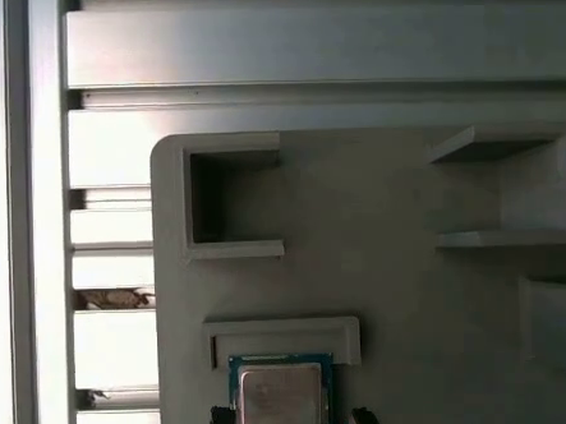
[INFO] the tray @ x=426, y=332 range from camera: 7.7 inches.
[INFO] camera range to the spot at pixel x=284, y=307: 7.6 inches.
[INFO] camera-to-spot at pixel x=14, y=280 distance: 7.6 inches.
